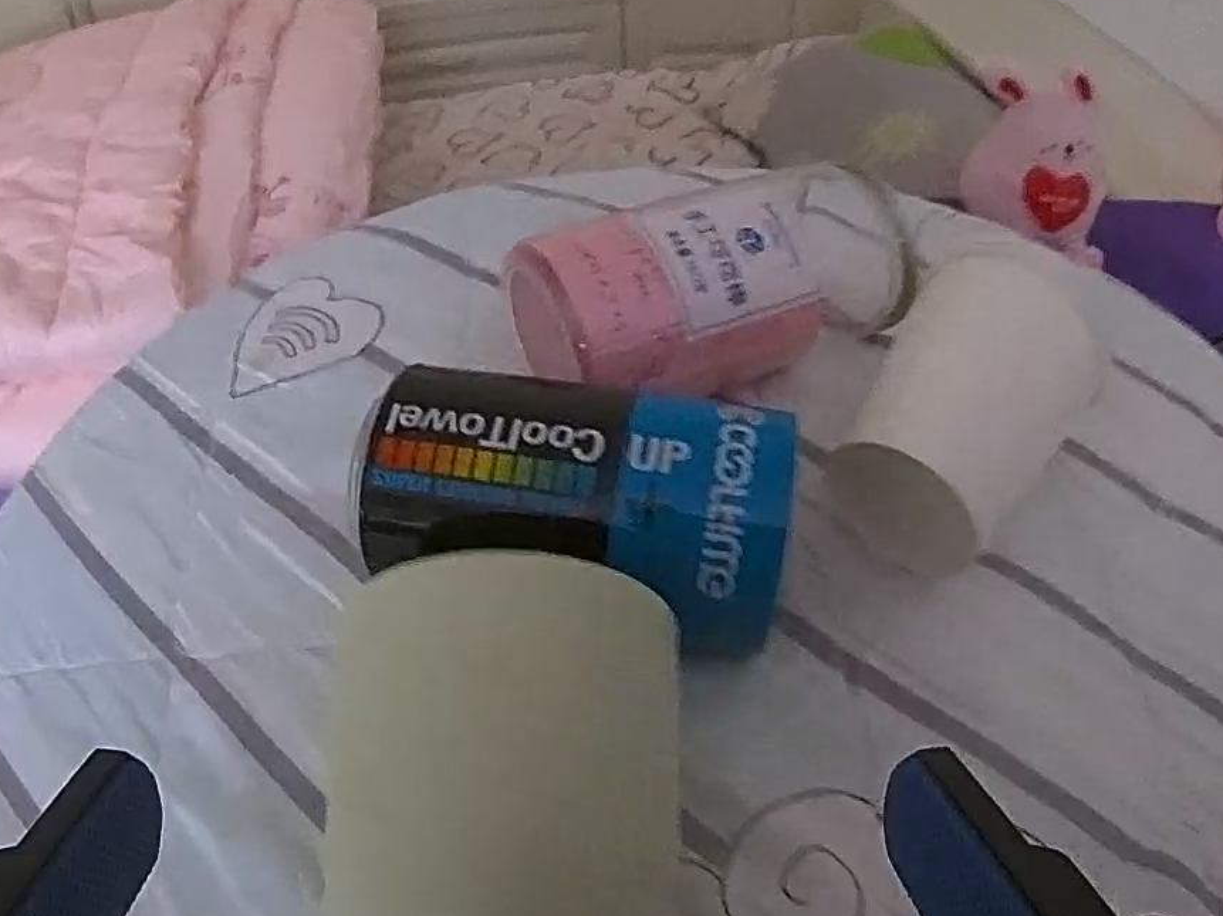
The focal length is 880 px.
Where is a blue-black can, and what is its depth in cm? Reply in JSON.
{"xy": [665, 489], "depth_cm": 20.0}
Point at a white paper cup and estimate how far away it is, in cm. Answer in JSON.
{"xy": [989, 374], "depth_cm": 22.1}
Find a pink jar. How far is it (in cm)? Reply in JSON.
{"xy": [696, 297], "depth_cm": 25.0}
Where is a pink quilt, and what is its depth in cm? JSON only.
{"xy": [26, 213], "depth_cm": 78.9}
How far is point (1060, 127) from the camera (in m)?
0.491
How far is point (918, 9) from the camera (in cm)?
118.2
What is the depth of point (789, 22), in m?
1.696
